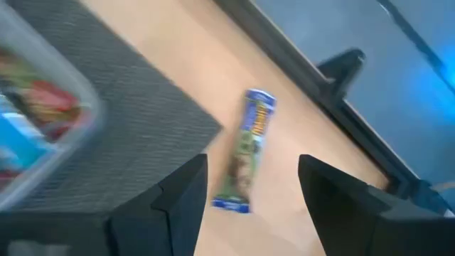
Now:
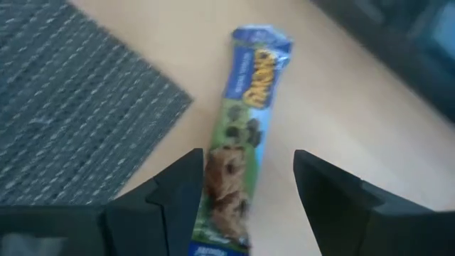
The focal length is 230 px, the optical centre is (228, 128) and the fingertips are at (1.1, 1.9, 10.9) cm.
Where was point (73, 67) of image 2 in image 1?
[163, 108]
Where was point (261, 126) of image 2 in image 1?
[259, 144]
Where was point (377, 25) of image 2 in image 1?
[318, 94]
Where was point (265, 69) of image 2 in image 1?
[261, 115]
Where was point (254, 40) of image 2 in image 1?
[256, 98]
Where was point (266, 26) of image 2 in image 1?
[263, 91]
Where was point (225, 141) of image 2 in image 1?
[240, 150]
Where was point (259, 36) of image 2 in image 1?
[259, 96]
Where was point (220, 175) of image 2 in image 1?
[237, 166]
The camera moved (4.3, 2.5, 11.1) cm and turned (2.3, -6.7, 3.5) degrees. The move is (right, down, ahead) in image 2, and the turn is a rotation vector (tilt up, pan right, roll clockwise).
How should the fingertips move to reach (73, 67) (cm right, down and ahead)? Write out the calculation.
In image 1: (163, 108)
Lens distortion: small
Corrected for the turn = (163, 108) rotated by (-2.3, 6.7, -3.5) degrees = (191, 121)
Shift in x = 191 − 73 = 118 px
Pixels from centre = 191 − 228 = -37 px
Depth = (focal length × move right − pixels from centre × move ahead) ÷ shift = (230 × 4.3 − (-37) × 11.1) ÷ 118 = (989 − (-410.7)) ÷ 118 = 1399.7 ÷ 118 = 11.9 cm
Right of the camera = (x − centre x) × depth ÷ focal length = (73 − 228) × 11.9 ÷ 230 = -8.0 cm
Down from the camera = (y − centre y) × depth ÷ focal length = (67 − 128) × 11.9 ÷ 230 = -3.2 cm
Offset = (right, down, depth) − fingertips = (-8.0, -3.2, 11.9) − (1.1, 1.9, 10.9) = (-9.1, -5.1, 1.0) cm
Would the fingertips close on that exact spot? no
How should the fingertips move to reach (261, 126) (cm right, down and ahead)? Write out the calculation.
In image 1: (259, 144)
Lens distortion: small
Corrected for the turn = (259, 144) rotated by (-2.3, 6.7, -3.5) degrees = (288, 151)
Shift in x = 288 − 261 = 27 px
Pixels from centre = 288 − 228 = 60 px
Depth = (focal length × move right − pixels from centre × move ahead) ÷ shift = (230 × 4.3 − 60 × 11.1) ÷ 27 = (989 − 666) ÷ 27 = 323 ÷ 27 = 12.0 cm
Right of the camera = (x − centre x) × depth ÷ focal length = (261 − 228) × 12.0 ÷ 230 = 1.7 cm
Down from the camera = (y − centre y) × depth ÷ focal length = (126 − 128) × 12.0 ÷ 230 = -0.1 cm
Offset = (right, down, depth) − fingertips = (1.7, -0.1, 12.0) − (1.1, 1.9, 10.9) = (0.6, -2.0, 1.1) cm
Would the fingertips close on that exact spot? no
